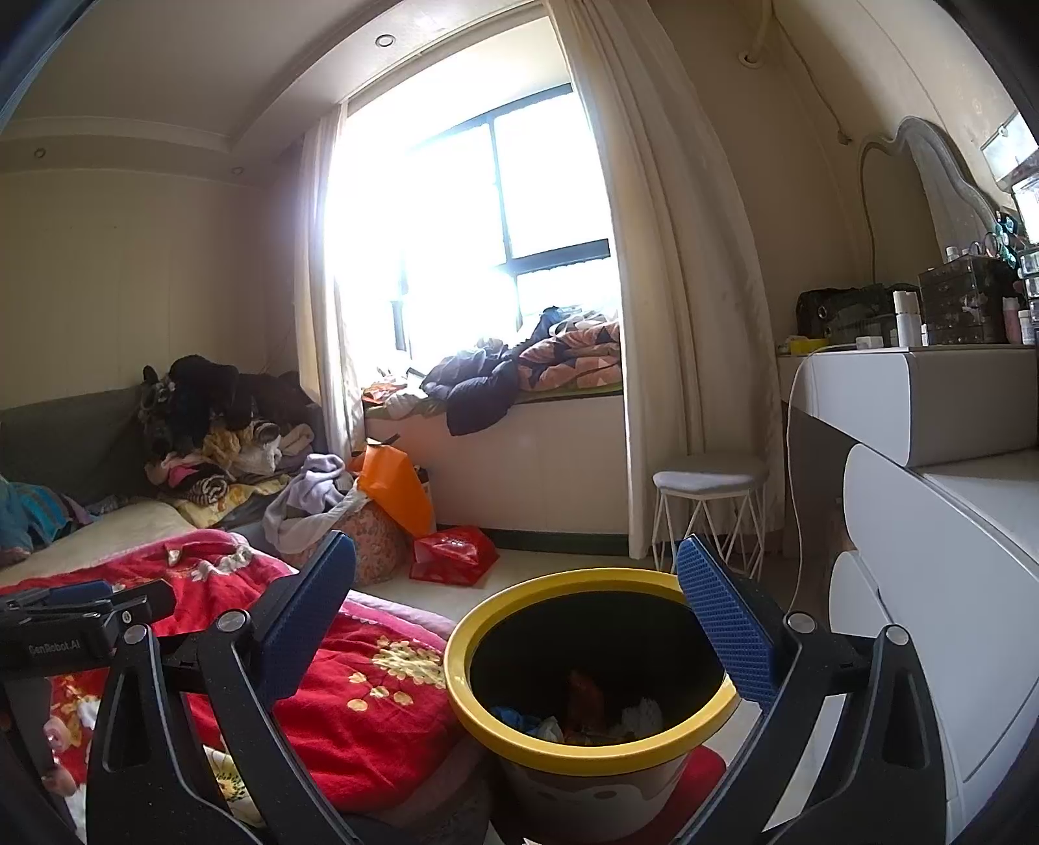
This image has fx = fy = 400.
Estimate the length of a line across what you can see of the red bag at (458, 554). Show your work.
Real size ~ 35.0 cm
Edges: (413, 550), (496, 559)
Size in pixels = sqrt((496 - 413)**2 + (559 - 550)**2) = 83 px
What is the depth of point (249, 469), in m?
1.569
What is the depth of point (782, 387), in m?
1.072
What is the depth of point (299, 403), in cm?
189.2
